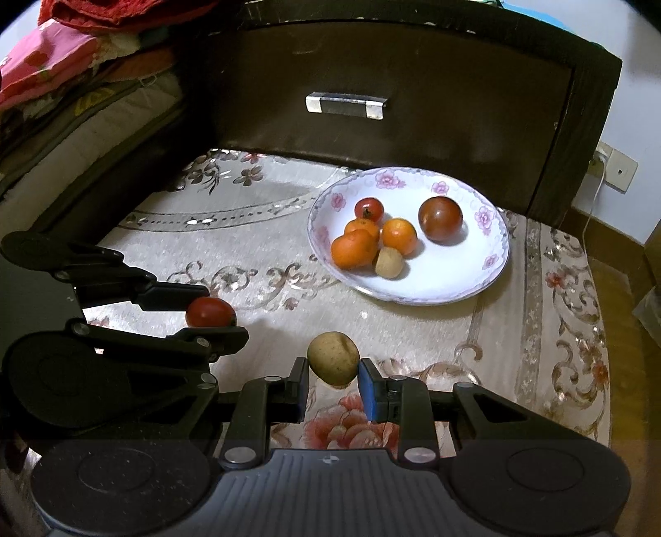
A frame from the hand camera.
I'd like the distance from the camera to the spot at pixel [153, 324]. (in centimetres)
Around 24.0 centimetres.

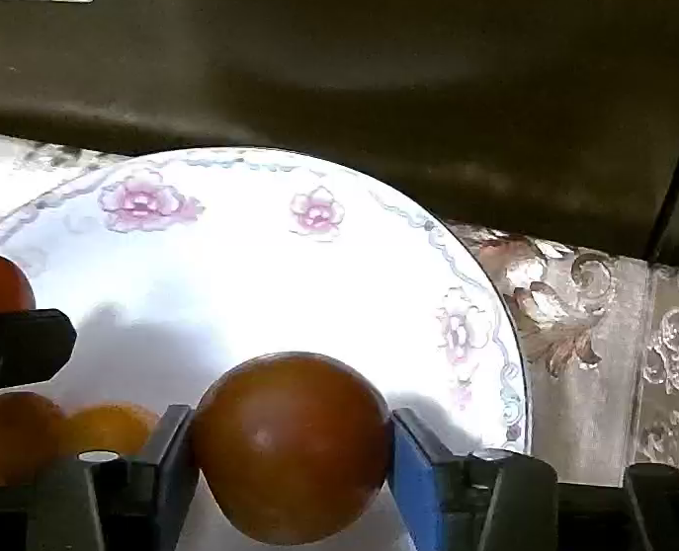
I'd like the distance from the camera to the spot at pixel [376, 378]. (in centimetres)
Around 20.2 centimetres.

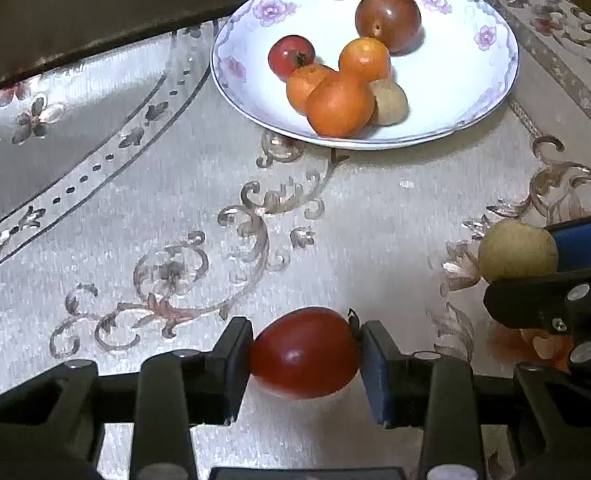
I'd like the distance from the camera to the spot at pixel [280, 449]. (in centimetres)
Around 17.9 centimetres.

